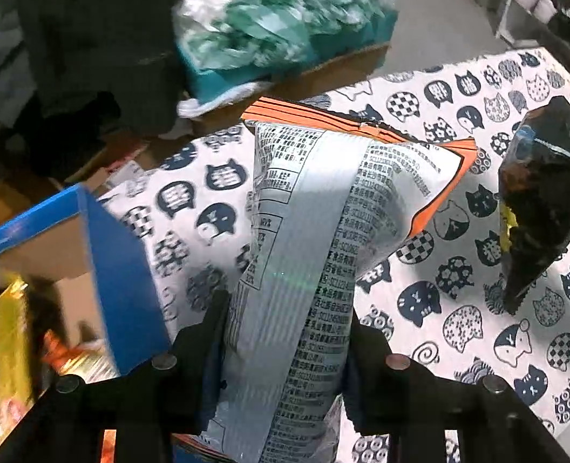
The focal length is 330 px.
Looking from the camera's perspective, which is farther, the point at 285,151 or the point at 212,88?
the point at 212,88

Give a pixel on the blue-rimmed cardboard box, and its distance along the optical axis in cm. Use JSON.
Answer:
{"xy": [108, 259], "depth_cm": 18.9}

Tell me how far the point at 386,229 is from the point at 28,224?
233 millimetres

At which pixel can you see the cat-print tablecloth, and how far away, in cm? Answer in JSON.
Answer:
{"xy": [453, 319], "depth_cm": 25.2}

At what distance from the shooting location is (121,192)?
30.2 cm

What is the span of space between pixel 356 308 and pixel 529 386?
0.180 meters

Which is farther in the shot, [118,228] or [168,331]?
[168,331]

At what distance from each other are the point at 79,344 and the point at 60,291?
0.195ft

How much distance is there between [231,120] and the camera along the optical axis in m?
0.447

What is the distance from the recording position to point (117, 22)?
10.84 inches

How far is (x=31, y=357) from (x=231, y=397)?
0.640 feet

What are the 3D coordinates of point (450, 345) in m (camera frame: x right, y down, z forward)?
(0.139, 0.097, 0.242)

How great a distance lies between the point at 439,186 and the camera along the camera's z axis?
3.74 inches

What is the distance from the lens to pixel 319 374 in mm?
83

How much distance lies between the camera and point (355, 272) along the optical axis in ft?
0.283

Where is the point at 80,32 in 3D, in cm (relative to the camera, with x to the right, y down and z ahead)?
(-30.7, -29.5, 35.9)

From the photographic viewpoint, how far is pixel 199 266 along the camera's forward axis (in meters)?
0.267

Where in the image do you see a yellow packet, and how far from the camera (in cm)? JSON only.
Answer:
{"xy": [11, 335], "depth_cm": 17.4}

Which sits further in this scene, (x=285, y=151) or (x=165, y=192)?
(x=165, y=192)

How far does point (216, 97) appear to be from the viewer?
40.6 centimetres
